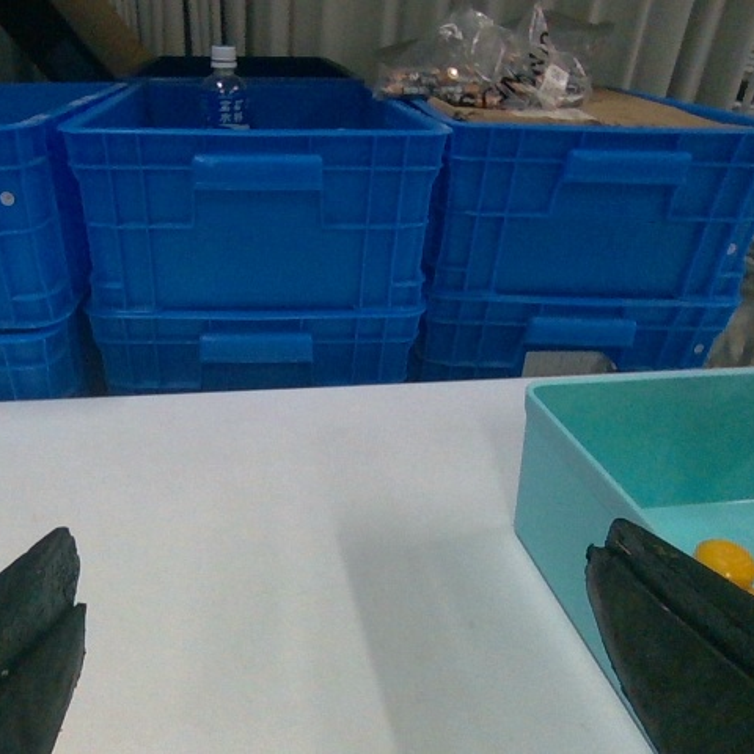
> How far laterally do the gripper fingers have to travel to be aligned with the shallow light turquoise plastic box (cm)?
Approximately 23.5 centimetres right.
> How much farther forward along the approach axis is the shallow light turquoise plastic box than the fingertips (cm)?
24.8 centimetres from the fingertips.
